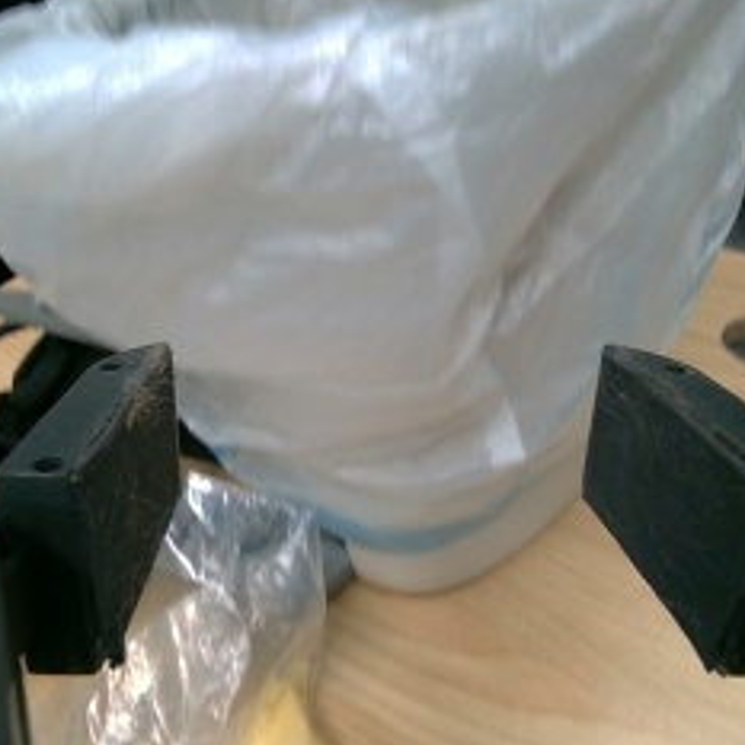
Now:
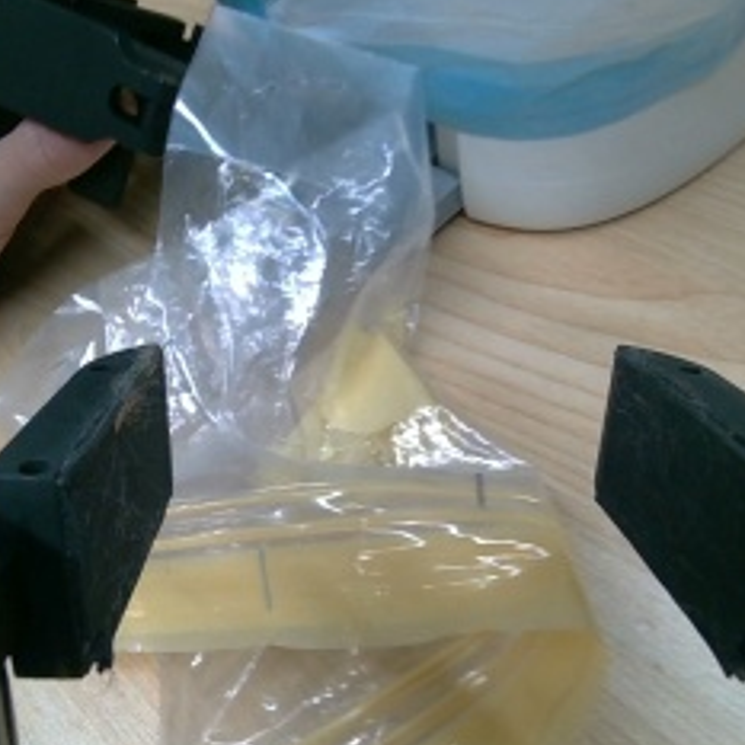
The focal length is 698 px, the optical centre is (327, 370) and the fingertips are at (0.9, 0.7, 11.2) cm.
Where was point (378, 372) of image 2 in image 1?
[285, 716]
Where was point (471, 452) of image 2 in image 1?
out of view
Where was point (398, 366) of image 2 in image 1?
[297, 711]
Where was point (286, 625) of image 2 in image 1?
out of view
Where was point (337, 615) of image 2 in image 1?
out of view
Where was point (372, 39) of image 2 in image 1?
[286, 492]
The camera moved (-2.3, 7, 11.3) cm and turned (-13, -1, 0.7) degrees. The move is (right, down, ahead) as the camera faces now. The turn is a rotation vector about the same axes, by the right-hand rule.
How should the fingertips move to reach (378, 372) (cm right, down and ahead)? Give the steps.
In image 1: (285, 716)
Lens distortion: small
Without the rotation = (285, 716) rotated by (13, 1, -0.7) degrees = (303, 536)
Disparity in y = 536 − 372 = 164 px
Pixels from centre = 536 − 370 = 166 px
Depth = (focal length × move down − pixels from centre × move ahead) ÷ disparity = (698 × 7 − 166 × 11.3) ÷ 164 = (4886 − 1875.8) ÷ 164 = 3010.2 ÷ 164 = 18.4 cm
Right of the camera = (x − centre x) × depth ÷ focal length = (378 − 327) × 18.4 ÷ 698 = 1.3 cm
Down from the camera = (y − centre y) × depth ÷ focal length = (372 − 370) × 18.4 ÷ 698 = 0.1 cm
Offset = (right, down, depth) − fingertips = (1.3, 0.1, 18.4) − (0.9, 0.7, 11.2) = (0.4, -0.6, 7.2) cm
Between the fingers? no
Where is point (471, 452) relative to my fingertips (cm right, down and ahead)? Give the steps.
In image 1: out of view, so can't triangulate
Depth by eye ≈ 16.5 cm
Right of the camera = (x − centre x) × depth ÷ focal length = (471 − 327) × 16.5 ÷ 698 = 3.4 cm
Down from the camera = (y − centre y) × depth ÷ focal length = (452 − 370) × 16.5 ÷ 698 = 1.9 cm
Offset = (right, down, depth) − fingertips = (3.4, 1.9, 16.5) − (0.9, 0.7, 11.2) = (2.5, 1.2, 5.3) cm
Between the fingers? no
